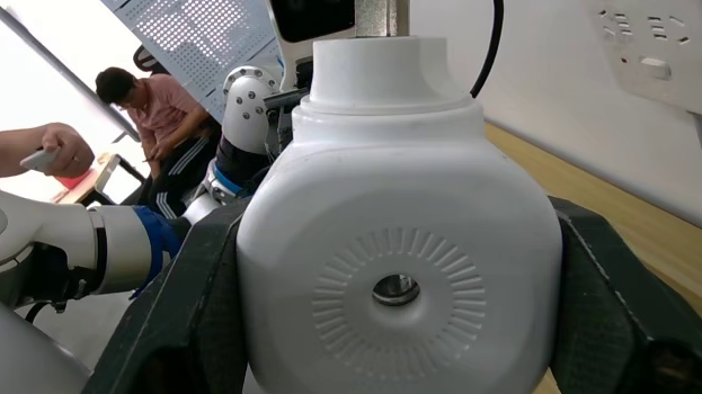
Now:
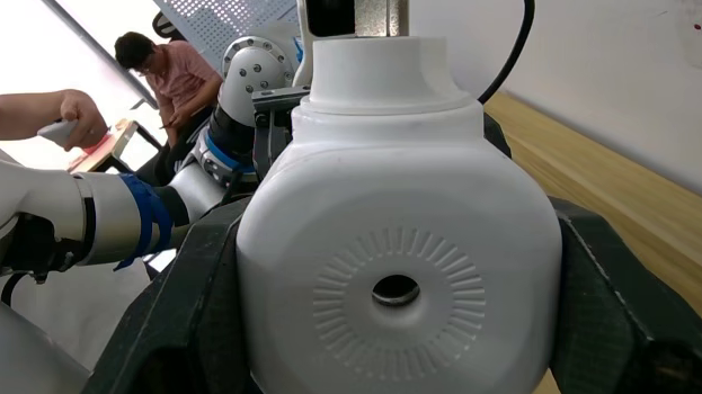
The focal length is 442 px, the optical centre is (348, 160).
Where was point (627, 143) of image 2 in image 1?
[585, 160]
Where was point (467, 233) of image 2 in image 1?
moved
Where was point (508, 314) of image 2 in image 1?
moved
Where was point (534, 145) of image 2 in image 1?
hidden
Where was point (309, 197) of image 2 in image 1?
moved
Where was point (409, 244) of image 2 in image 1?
moved
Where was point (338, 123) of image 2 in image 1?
moved
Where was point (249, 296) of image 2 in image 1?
on the gripper
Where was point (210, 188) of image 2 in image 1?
hidden
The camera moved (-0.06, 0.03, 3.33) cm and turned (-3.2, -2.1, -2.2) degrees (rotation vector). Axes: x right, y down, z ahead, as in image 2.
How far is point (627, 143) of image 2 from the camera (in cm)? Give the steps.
Same point in image 1: (585, 160)
Lens distortion: small
Corrected for the turn = (585, 160) rotated by (3.2, 2.1, 2.2) degrees = (607, 145)
Parallax in x = 607 - 627 = -20 px
Pixels from centre = 607 - 348 = 259 px
Depth = (focal length · move right - pixels from centre · move ahead) / parallax = (442 · (-0.06) - 259 · 3.33) / (-20) = (-26.52 - 862.47) / (-20) = -888.99 / (-20) = 44.4 cm
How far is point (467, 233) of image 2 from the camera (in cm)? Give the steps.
Same point in image 1: it moved, so can't triangulate
Depth by eye ≈ 7.1 cm
